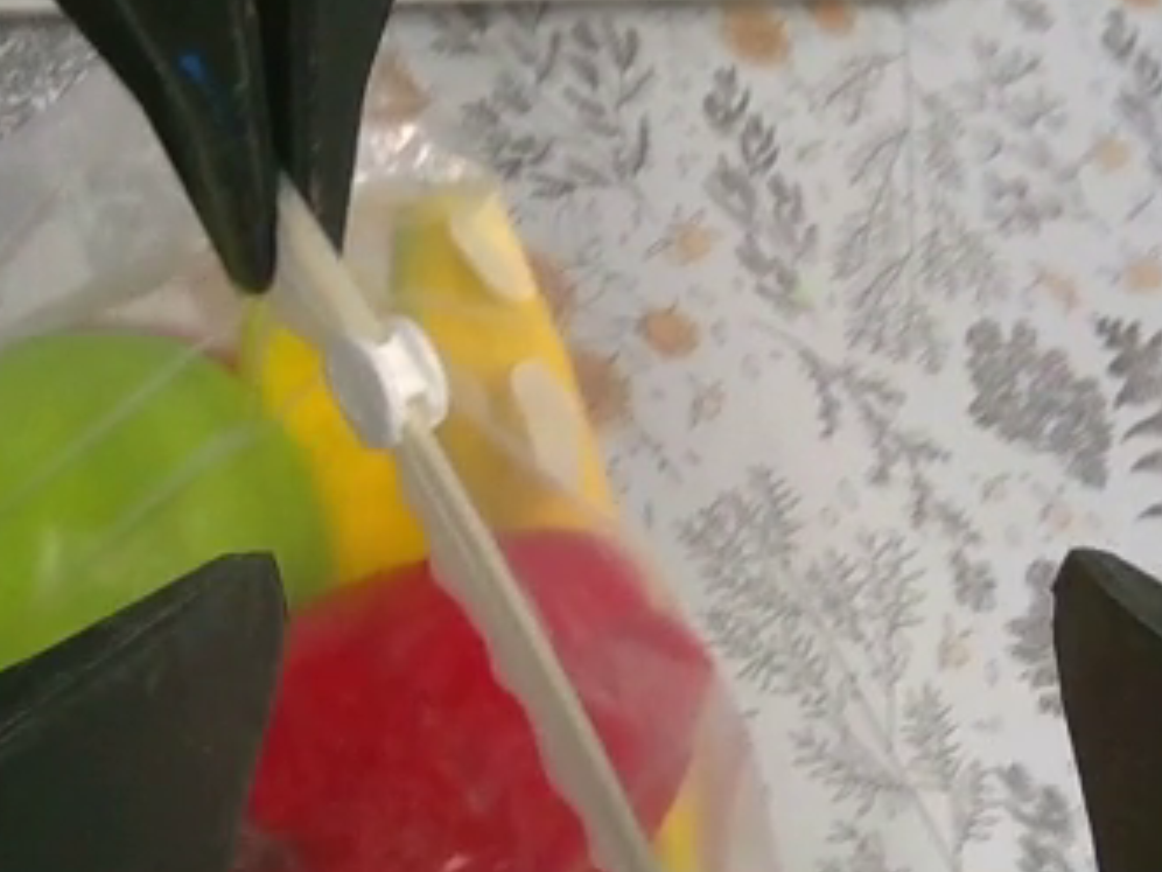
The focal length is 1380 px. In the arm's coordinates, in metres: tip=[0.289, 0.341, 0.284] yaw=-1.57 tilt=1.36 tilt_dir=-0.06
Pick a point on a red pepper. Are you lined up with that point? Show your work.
Red pepper: at (414, 849)
Going straight down, the gripper lands at: (533, 736)
Offset right in the image ≈ -0.016 m
Offset up in the image ≈ -0.017 m
Image right, in the arm's axes = (cos(yaw), sin(yaw)) = (cos(-1.57), sin(-1.57)) = (0.001, -1.000)
Image up, in the arm's axes = (-sin(yaw), cos(yaw)) = (1.000, 0.001)
Move = offset right * image right + offset up * image up = -0.016 * (0.001, -1.000) + (-0.017) * (1.000, 0.001) = (-0.017, 0.016) m
New position = tip + move = (0.289, 0.341) + (-0.017, 0.016) = (0.272, 0.357) m
Distance to move = sqrt((-0.017)^2 + 0.016^2) = 0.023 m
Lined up (within 0.02 m)? 0.023 >= 0.02, so no
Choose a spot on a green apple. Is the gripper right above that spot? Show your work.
Green apple: at (64, 478)
Going straight down, the gripper lands at: (533, 736)
Offset right in the image ≈ -0.076 m
Offset up in the image ≈ 0.039 m
Image right, in the arm's axes = (cos(yaw), sin(yaw)) = (cos(-1.57), sin(-1.57)) = (0.001, -1.000)
Image up, in the arm's axes = (-sin(yaw), cos(yaw)) = (1.000, 0.001)
Move = offset right * image right + offset up * image up = -0.076 * (0.001, -1.000) + 0.039 * (1.000, 0.001) = (0.039, 0.076) m
New position = tip + move = (0.289, 0.341) + (0.039, 0.076) = (0.328, 0.417) m
Distance to move = sqrt(0.039^2 + 0.076^2) = 0.085 m
Lined up (within 0.02 m)? 0.085 >= 0.02, so no
